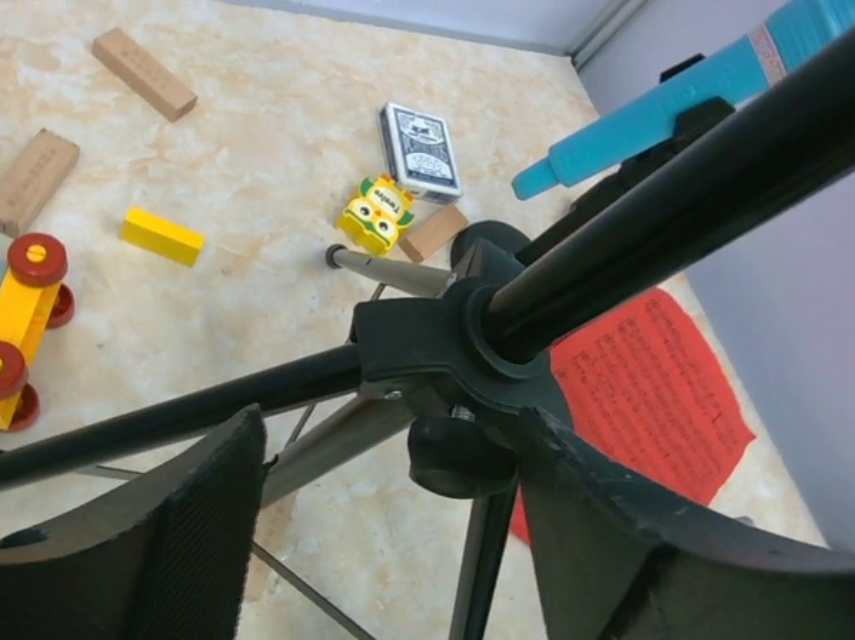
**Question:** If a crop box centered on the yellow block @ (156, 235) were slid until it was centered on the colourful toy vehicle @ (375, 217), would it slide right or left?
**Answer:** right

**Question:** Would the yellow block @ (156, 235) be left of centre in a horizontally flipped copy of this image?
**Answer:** no

